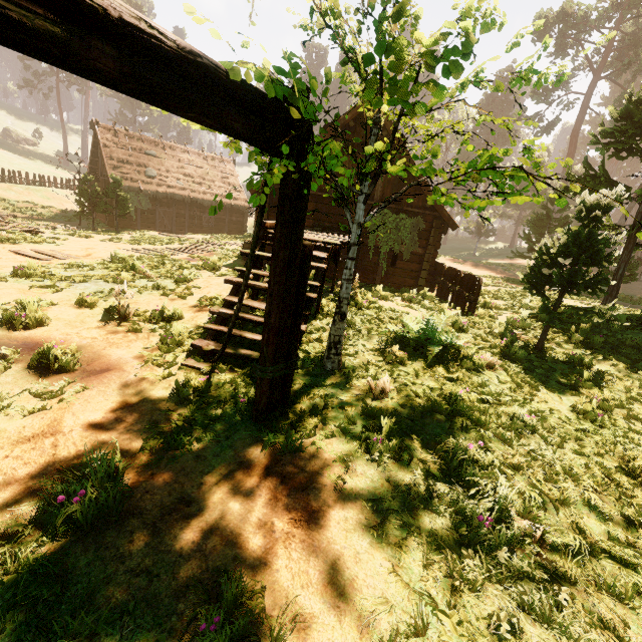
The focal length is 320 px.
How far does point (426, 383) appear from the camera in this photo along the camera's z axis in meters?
4.98

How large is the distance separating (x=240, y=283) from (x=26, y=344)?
139 inches

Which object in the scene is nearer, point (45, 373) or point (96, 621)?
point (96, 621)

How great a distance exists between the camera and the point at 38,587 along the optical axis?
2152 millimetres

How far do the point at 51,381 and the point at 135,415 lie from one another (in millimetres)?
1534

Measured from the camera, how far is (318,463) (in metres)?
3.39

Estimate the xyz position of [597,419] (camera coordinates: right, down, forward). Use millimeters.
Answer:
(4184, 1496, 4859)

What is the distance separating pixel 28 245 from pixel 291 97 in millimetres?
12523

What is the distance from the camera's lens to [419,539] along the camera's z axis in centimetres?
270

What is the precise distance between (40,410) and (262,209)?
3605 millimetres

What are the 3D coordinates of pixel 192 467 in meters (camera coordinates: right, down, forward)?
(-1.30, 1.49, 3.25)

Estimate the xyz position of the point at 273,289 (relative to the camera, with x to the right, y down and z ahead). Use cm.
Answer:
(-51, -34, 346)

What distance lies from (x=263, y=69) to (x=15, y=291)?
7728 mm

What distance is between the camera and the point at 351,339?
20.5ft

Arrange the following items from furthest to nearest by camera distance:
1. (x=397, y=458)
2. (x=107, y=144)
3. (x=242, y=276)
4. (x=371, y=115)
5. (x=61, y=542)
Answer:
(x=107, y=144)
(x=242, y=276)
(x=371, y=115)
(x=397, y=458)
(x=61, y=542)

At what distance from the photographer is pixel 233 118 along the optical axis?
2.47 m

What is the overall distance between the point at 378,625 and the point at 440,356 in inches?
177

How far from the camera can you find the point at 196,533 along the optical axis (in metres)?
2.58

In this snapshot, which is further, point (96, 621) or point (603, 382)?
point (603, 382)

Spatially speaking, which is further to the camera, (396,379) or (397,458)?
(396,379)

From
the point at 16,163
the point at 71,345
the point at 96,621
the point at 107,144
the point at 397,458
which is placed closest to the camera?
the point at 96,621

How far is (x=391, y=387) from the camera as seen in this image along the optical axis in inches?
187

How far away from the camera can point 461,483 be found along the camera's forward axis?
3223mm
